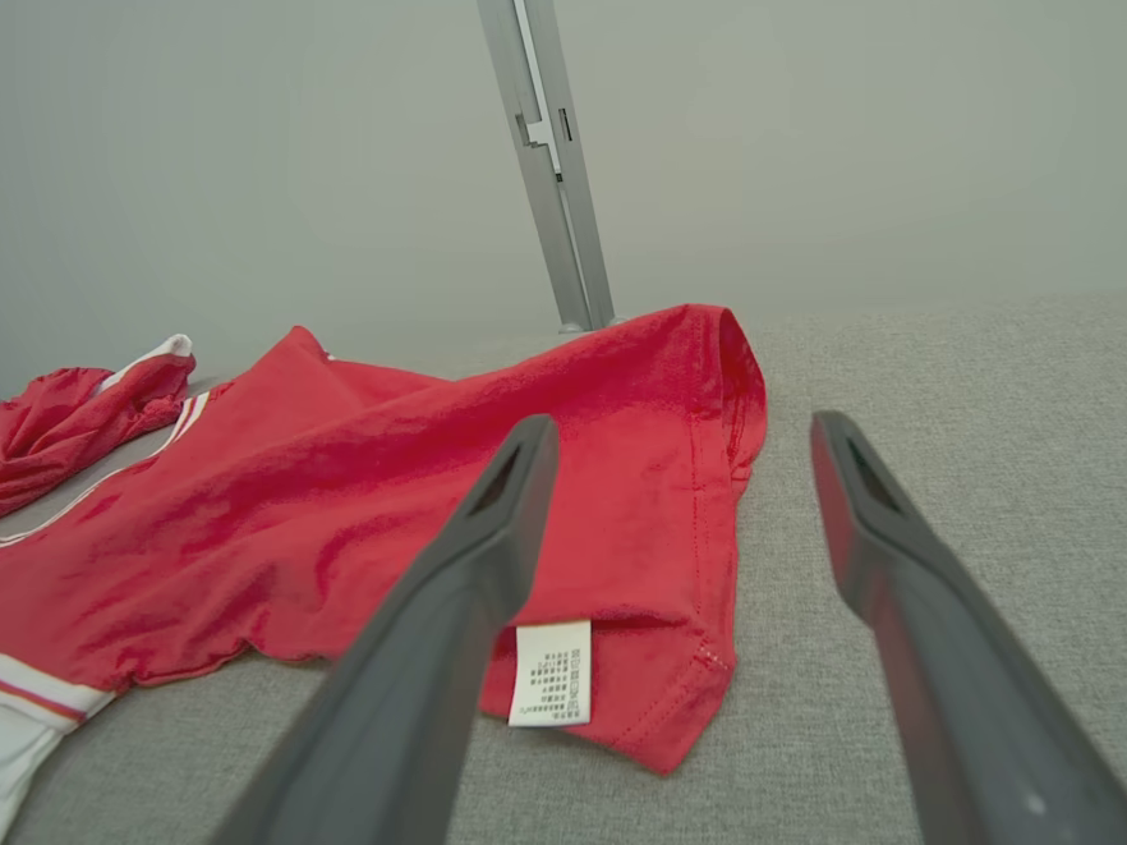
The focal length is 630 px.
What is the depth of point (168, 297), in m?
0.86
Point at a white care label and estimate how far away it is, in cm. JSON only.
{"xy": [555, 644], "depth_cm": 21.0}
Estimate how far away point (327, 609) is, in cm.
23.7
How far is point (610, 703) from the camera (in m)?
0.20
